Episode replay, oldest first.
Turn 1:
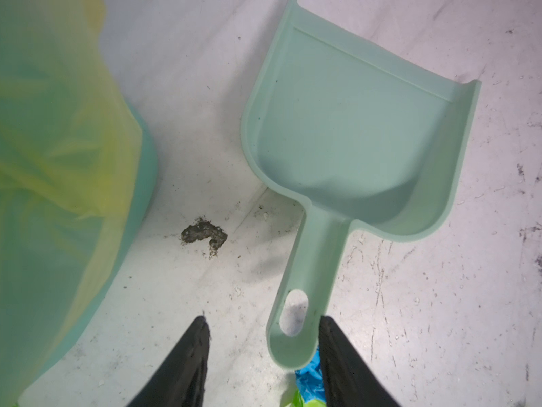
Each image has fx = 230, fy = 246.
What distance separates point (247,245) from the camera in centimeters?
about 16.5 centimetres
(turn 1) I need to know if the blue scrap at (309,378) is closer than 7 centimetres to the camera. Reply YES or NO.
NO
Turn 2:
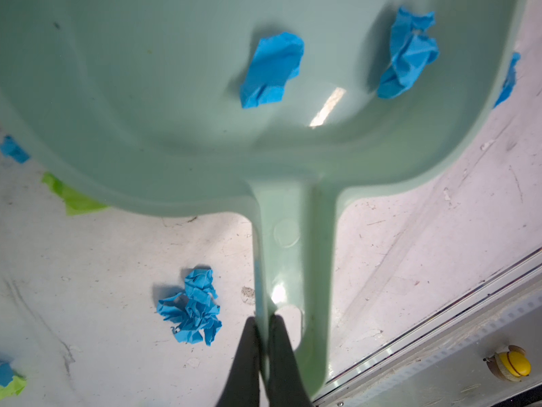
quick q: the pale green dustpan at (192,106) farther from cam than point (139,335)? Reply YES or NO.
NO
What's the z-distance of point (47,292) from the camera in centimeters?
about 13.8 centimetres
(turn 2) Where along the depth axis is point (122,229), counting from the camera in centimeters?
about 12.3 centimetres
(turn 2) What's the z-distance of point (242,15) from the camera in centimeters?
about 8.2 centimetres
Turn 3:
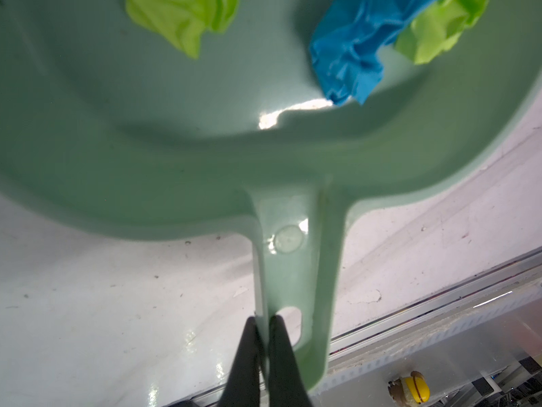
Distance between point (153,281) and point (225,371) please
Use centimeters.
about 11.7 centimetres
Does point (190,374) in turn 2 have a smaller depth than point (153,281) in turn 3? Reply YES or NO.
NO
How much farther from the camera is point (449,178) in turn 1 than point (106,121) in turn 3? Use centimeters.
9.1 centimetres
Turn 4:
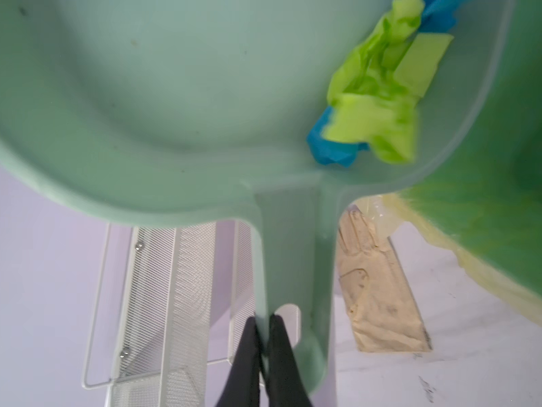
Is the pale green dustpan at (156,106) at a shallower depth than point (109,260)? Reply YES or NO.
YES
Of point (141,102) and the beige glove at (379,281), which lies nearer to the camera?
point (141,102)
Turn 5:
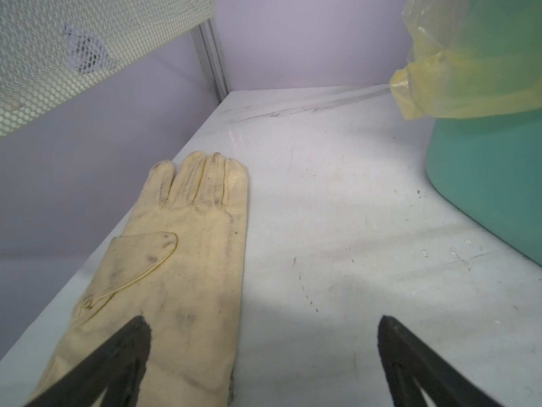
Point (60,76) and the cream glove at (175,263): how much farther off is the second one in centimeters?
about 5.6 centimetres
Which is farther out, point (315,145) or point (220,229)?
point (315,145)
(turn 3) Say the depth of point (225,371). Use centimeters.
about 18.1 centimetres
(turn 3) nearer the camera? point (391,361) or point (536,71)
point (536,71)
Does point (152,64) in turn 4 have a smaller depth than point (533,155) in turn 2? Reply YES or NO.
YES
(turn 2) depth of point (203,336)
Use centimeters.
about 17.8 centimetres
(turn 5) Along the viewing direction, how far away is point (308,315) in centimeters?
about 15.6 centimetres
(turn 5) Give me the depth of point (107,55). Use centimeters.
about 16.3 centimetres
